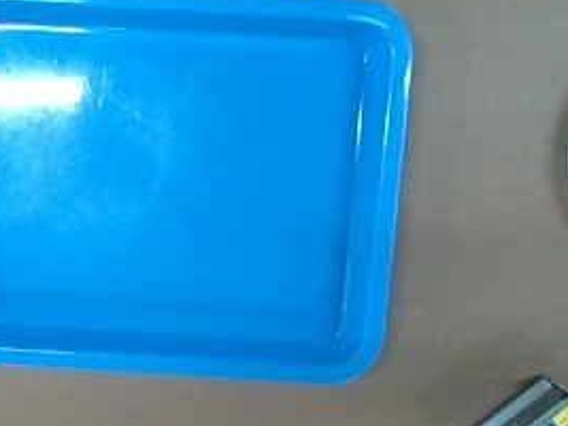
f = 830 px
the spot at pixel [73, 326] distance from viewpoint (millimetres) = 592
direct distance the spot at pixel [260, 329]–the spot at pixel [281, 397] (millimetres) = 56
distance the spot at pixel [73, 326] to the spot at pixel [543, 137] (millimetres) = 366
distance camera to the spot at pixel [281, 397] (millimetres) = 621
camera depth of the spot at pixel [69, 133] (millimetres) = 581
